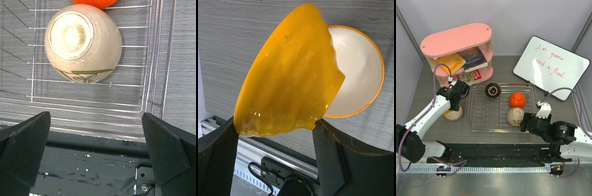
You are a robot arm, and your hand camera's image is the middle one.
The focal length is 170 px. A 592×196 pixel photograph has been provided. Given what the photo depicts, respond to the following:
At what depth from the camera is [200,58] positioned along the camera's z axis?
1.224 ft

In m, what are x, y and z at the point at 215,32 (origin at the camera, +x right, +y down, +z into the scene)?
(-0.162, -0.133, 0.328)

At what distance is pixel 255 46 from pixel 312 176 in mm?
276

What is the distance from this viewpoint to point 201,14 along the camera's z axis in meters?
0.330

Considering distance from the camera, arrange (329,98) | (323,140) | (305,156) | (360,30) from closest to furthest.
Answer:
(323,140)
(329,98)
(360,30)
(305,156)

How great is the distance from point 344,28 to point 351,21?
5.4 centimetres

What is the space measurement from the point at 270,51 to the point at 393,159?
0.293ft

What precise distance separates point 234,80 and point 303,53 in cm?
26.8

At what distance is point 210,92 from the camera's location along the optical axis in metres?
0.397

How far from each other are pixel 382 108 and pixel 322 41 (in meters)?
0.169

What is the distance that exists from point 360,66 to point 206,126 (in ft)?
1.381

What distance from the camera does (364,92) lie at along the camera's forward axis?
20.7 centimetres

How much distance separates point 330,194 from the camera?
3.99 inches

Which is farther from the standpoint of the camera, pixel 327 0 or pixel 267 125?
pixel 327 0

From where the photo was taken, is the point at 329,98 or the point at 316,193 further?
the point at 316,193

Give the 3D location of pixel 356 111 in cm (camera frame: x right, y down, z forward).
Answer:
(7.1, 1.7, 20.7)

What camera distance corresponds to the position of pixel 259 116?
0.124 meters

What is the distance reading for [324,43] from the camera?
0.123 metres

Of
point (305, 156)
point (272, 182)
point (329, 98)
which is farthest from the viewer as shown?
point (272, 182)

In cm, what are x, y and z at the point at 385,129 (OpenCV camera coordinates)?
(12.8, 4.5, 25.2)

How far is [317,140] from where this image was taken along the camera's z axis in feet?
0.421

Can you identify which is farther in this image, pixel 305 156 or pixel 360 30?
pixel 305 156

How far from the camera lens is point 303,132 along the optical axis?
12.52 inches
